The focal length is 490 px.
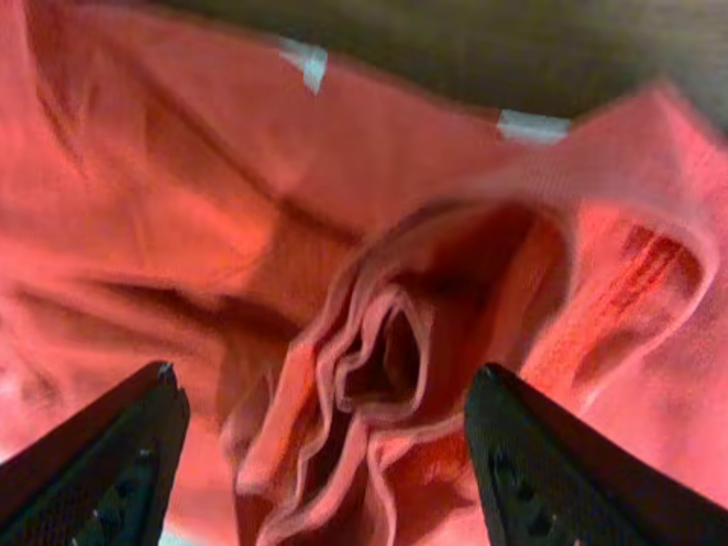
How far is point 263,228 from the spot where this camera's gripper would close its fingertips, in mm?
65

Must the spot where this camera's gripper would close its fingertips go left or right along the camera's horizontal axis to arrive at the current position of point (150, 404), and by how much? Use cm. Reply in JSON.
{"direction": "left", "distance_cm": 2.5}

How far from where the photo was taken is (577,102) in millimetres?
131

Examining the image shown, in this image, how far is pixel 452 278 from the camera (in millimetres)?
121

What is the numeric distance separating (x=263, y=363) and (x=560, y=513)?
0.336ft

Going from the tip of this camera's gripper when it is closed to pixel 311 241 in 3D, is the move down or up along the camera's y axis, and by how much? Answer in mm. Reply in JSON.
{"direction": "up", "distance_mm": 43}

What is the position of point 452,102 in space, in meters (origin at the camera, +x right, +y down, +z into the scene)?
(0.024, -0.047, 0.138)

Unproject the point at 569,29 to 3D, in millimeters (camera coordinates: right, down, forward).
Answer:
(51, -61, 127)

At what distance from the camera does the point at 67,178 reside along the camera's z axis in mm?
133

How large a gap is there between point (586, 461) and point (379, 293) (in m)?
0.06

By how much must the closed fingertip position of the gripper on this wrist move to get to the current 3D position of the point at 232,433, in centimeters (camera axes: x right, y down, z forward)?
(-3.5, 1.8, 6.4)

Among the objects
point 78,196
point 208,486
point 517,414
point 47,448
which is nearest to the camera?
point 47,448

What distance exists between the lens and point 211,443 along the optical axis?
0.563 feet

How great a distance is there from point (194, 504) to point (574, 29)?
0.20 m

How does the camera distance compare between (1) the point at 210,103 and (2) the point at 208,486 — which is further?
(2) the point at 208,486

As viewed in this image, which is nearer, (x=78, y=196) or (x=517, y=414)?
(x=517, y=414)

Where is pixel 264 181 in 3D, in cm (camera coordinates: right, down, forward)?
(-2.7, -2.4, 13.0)

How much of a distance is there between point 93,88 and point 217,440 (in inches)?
4.65

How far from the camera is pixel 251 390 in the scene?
0.16 metres

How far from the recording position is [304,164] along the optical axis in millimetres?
127

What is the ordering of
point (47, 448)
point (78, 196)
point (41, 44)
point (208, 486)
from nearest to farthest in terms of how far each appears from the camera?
1. point (47, 448)
2. point (41, 44)
3. point (78, 196)
4. point (208, 486)

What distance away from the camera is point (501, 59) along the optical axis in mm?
132

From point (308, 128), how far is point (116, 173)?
0.182 feet

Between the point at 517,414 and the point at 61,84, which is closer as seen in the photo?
the point at 517,414

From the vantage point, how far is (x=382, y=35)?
137 millimetres

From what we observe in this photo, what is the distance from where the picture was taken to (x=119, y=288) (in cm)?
15.3
